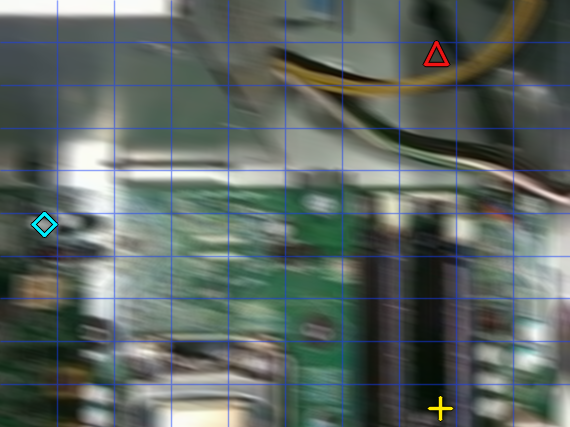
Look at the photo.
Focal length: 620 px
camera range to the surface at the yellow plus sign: 190 millimeters
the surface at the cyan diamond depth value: 211 millimeters
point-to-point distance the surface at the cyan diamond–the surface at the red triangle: 147 millimeters
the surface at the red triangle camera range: 224 millimeters
